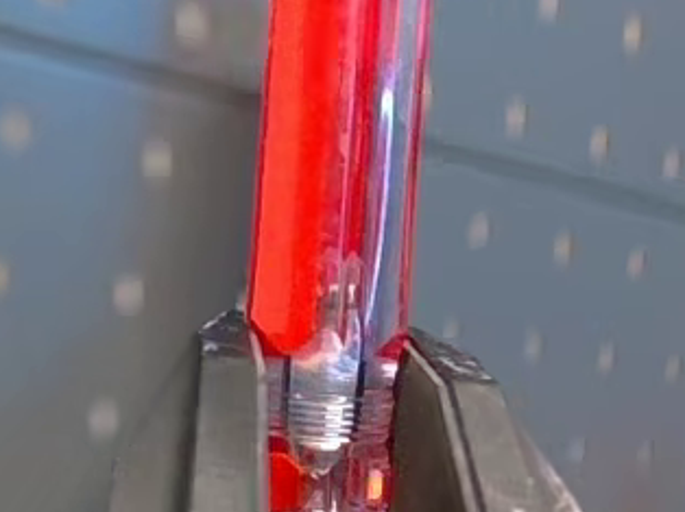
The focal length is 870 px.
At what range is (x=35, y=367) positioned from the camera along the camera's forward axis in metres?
0.151

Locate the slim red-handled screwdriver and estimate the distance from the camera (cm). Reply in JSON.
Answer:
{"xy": [339, 107], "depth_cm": 11.5}

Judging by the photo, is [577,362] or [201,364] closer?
[201,364]

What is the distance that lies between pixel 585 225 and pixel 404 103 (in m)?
0.099

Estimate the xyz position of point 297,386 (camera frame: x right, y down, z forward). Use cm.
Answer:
(-0.6, 1.8, 11.3)

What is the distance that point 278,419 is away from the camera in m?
0.112

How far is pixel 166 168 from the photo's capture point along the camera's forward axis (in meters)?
0.155

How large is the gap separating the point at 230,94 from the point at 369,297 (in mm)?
60

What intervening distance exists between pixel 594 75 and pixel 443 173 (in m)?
0.043

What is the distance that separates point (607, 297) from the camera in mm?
211

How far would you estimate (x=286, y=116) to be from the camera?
0.384 ft

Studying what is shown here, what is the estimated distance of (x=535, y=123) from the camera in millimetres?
191

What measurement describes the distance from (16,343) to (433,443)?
0.281 ft

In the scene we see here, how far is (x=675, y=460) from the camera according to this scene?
9.22 inches

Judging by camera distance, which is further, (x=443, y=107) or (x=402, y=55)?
(x=443, y=107)

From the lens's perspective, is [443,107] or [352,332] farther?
[443,107]

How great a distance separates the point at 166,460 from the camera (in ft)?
0.275

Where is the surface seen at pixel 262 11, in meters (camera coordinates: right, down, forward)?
(-0.015, -0.044, 0.157)
